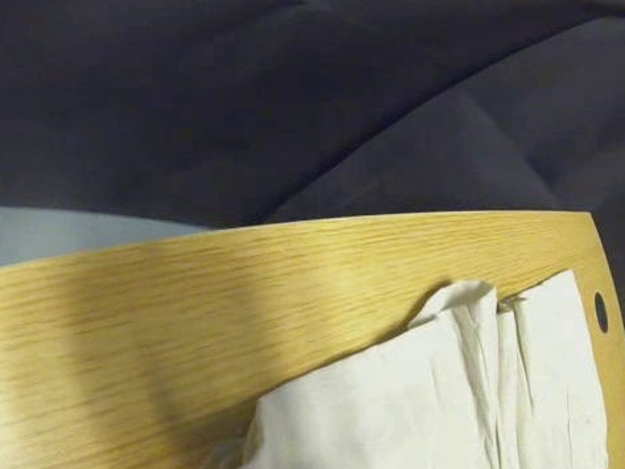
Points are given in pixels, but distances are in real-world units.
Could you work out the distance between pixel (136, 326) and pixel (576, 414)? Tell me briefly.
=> Roughly 39.4 cm in a straight line.
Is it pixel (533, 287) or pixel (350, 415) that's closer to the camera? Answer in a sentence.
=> Pixel (350, 415) is closest.
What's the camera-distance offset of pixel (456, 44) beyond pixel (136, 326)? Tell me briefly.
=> 35.0 cm more distance.
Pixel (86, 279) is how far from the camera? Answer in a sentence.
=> The depth is 12.4 cm.
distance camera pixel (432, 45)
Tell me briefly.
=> Somewhere near 48.2 cm.
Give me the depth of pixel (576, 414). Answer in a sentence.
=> The depth is 31.3 cm.
